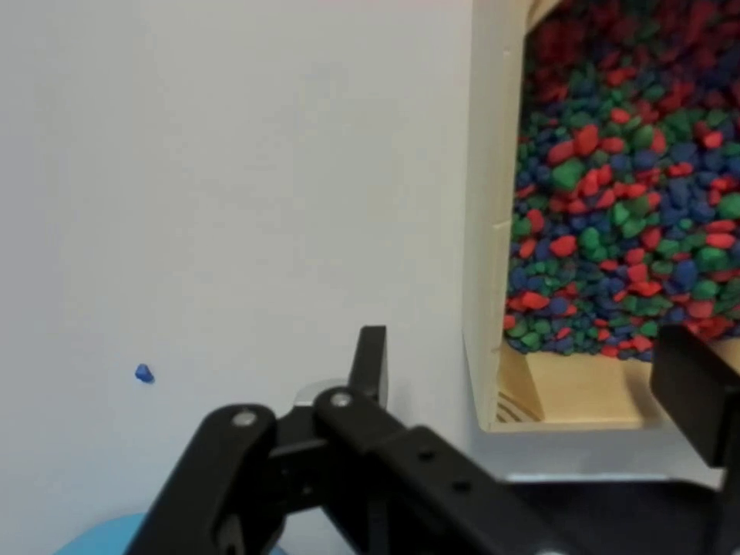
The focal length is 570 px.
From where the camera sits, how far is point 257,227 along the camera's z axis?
21.2cm

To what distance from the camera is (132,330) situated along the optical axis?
23.6 cm

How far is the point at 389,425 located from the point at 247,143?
12.5 centimetres

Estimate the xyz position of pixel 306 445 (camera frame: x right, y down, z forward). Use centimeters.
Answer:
(-1.2, 3.3, 11.3)

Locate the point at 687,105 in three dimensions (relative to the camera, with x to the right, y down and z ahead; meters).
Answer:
(0.088, -0.048, 0.151)

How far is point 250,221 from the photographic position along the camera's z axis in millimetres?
210

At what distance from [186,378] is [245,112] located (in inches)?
4.61

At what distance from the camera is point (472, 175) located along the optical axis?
0.602 ft

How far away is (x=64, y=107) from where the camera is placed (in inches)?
7.69

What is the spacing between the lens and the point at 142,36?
183mm

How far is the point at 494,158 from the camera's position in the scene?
0.136 m

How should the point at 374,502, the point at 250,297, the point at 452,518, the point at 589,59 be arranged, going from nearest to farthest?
1. the point at 452,518
2. the point at 374,502
3. the point at 589,59
4. the point at 250,297

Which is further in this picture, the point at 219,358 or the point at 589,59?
the point at 219,358

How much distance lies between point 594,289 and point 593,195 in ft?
0.127

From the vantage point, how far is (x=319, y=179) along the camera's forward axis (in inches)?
7.94

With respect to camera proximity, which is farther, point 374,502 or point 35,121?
point 35,121

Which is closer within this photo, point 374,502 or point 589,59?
point 374,502

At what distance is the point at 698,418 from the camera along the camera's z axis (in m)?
0.131

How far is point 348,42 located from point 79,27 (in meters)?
0.083

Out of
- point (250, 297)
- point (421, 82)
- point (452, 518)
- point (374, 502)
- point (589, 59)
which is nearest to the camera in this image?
point (452, 518)

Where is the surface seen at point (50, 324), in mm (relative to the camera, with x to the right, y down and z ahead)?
(-126, 19, 236)

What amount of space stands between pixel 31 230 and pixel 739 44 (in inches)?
9.27
